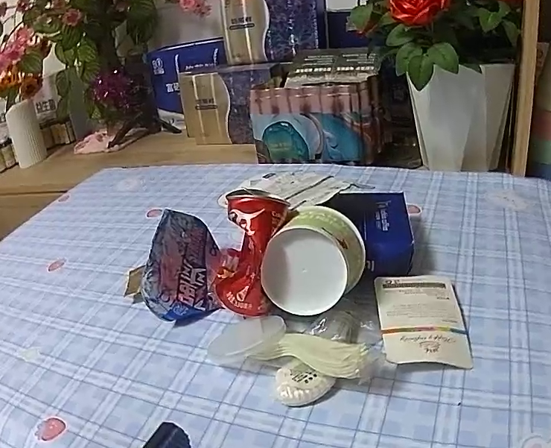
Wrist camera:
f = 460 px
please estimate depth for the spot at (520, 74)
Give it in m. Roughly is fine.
0.57m
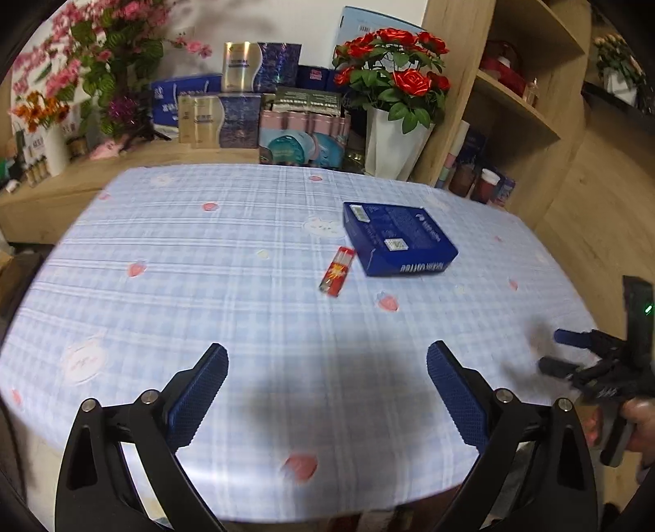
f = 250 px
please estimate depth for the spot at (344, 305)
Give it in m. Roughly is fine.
0.28m
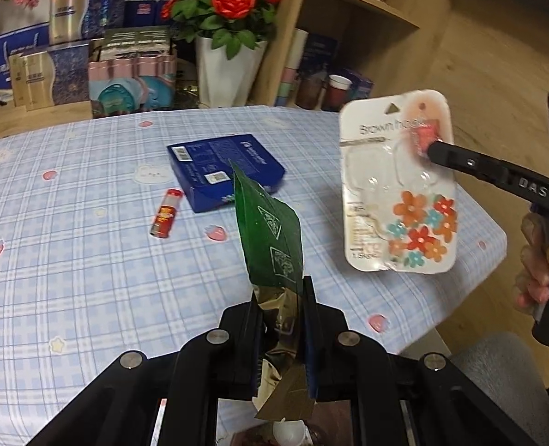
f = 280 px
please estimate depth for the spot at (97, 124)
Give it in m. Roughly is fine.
0.48m
